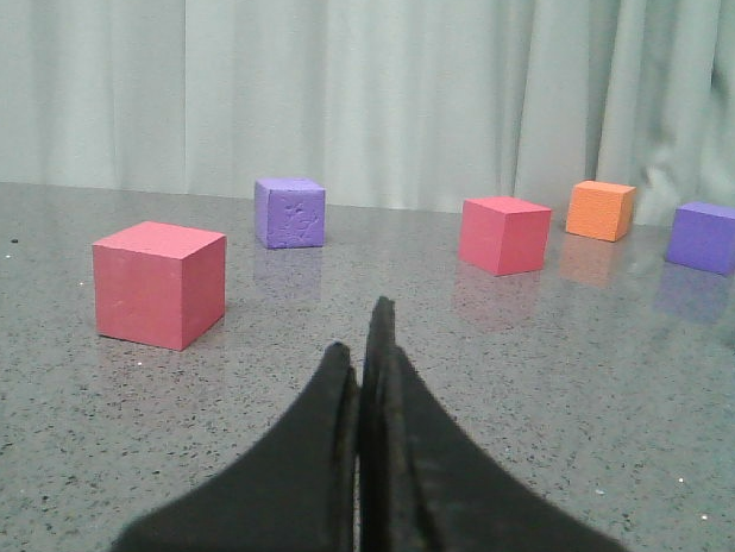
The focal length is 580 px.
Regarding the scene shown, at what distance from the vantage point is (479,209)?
558 mm

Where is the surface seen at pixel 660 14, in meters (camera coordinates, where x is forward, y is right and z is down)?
(0.743, 0.378, -0.336)

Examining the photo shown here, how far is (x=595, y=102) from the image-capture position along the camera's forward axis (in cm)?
76.3

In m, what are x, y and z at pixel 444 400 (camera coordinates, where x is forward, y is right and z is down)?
(0.333, 0.043, 0.070)

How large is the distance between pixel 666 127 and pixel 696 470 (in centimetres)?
61.4

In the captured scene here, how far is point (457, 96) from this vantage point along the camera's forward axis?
747 mm

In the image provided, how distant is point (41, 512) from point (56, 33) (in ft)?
2.205

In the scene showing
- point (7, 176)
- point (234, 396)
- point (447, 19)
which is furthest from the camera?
point (7, 176)

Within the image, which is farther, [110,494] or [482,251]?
[482,251]

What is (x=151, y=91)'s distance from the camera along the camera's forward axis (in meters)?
0.737

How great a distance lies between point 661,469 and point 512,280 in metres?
0.270

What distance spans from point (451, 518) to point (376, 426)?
3.7 centimetres

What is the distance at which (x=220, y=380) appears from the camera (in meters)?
0.337

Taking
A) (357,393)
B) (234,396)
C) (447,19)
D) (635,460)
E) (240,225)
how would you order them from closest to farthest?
(357,393) → (635,460) → (234,396) → (240,225) → (447,19)

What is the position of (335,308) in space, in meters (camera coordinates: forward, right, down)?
(0.446, -0.024, 0.025)

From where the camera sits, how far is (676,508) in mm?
262

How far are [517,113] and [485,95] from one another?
5.1 cm

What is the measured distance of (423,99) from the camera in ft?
2.452

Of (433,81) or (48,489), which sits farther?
(433,81)

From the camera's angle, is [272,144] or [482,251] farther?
[272,144]

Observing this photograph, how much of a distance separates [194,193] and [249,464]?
75.3 centimetres

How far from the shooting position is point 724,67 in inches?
29.80

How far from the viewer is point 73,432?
0.928ft
